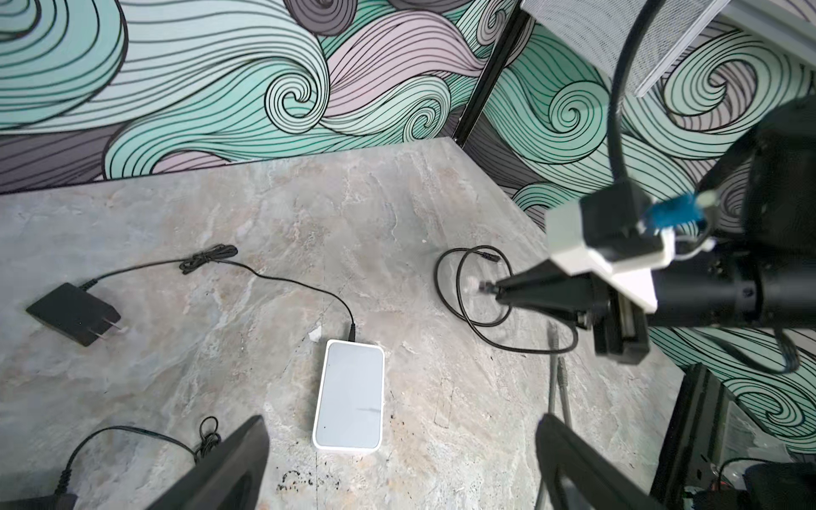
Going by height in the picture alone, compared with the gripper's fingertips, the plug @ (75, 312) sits higher.
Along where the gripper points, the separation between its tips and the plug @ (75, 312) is 16 centimetres.
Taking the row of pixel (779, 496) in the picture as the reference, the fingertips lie above it.
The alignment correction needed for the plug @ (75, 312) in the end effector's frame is 30 centimetres to the left and 7 centimetres down.
